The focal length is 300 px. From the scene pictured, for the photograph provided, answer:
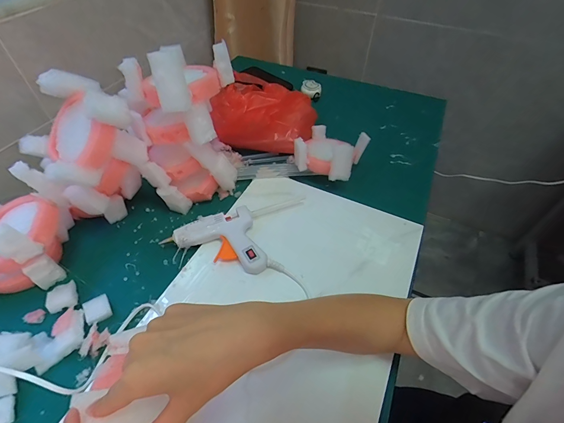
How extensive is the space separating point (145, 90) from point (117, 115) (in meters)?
0.066

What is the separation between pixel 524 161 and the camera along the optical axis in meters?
1.178

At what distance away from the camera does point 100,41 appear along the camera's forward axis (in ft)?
2.078

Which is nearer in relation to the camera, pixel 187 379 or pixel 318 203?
pixel 187 379

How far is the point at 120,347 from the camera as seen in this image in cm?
28.2

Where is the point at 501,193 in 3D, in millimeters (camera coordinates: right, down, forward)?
(905, -74, 1247)

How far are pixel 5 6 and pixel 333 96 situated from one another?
677 mm

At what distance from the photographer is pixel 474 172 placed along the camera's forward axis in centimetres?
130.0

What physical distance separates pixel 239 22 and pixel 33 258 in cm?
88.7

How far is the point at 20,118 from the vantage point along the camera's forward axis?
1.803 ft

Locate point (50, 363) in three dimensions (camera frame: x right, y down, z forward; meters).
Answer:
(-0.270, 0.177, 0.353)

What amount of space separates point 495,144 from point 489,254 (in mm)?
498

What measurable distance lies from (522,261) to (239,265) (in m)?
1.347

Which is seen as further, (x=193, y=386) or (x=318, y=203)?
(x=318, y=203)

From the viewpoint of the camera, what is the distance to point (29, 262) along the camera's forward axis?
1.234 feet

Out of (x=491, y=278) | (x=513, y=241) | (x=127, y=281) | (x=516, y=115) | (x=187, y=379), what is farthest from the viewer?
(x=513, y=241)

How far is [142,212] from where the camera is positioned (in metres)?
0.508

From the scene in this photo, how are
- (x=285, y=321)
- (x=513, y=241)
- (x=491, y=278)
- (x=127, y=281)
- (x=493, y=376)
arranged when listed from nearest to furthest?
(x=285, y=321)
(x=493, y=376)
(x=127, y=281)
(x=491, y=278)
(x=513, y=241)

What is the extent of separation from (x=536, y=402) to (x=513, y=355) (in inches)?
1.55

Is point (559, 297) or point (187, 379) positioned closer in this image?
point (187, 379)

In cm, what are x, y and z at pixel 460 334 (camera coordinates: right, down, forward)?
(15.7, 10.8, 26.6)

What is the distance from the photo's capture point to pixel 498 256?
4.311 feet

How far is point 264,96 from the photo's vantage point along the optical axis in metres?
0.523
